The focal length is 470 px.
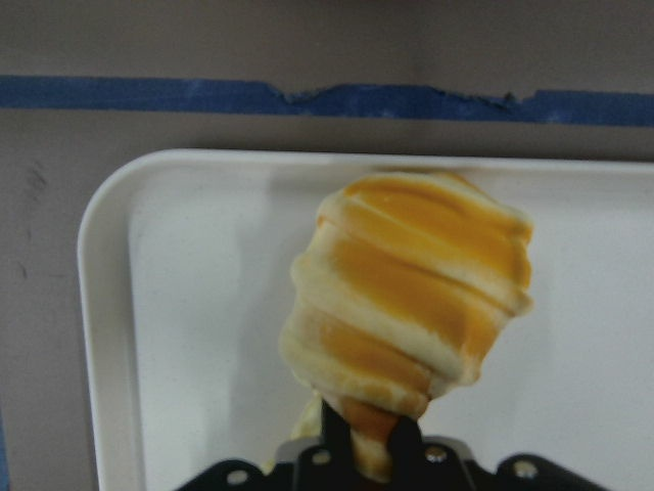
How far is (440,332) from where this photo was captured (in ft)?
0.381

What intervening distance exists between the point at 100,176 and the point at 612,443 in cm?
20.0

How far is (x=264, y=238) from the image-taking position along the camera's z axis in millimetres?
155

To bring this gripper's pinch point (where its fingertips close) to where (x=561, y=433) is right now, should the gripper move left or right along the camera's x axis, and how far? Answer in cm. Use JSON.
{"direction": "right", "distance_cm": 7.1}

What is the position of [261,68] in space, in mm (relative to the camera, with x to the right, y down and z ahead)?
(-22, -54, 146)

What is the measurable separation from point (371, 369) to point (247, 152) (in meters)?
0.075

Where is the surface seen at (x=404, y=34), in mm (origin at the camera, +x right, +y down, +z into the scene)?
(21, -63, 143)

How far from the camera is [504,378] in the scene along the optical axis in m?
0.164

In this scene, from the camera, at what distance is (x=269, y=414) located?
0.169m

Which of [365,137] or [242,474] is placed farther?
[365,137]

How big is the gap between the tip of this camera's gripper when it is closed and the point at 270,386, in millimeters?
35

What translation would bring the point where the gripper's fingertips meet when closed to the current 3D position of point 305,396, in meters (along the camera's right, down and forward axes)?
(-0.021, -0.006, 0.007)

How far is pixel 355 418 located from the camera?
0.116 metres

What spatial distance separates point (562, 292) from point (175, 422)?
143mm

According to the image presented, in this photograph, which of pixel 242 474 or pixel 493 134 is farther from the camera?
pixel 493 134

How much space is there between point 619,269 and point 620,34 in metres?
0.073

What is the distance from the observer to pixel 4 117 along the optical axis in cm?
15.1

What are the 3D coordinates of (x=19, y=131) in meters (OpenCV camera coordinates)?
(-0.101, -0.036, 0.152)

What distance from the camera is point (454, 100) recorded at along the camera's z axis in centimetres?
14.6

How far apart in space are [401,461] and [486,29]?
124mm

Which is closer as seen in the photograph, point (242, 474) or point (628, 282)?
point (242, 474)

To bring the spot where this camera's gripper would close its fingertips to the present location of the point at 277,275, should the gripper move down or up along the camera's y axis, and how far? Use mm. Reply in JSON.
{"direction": "up", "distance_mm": 49}

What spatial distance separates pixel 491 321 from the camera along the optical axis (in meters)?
0.119

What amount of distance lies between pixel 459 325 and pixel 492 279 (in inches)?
0.57

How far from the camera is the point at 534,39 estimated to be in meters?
0.142
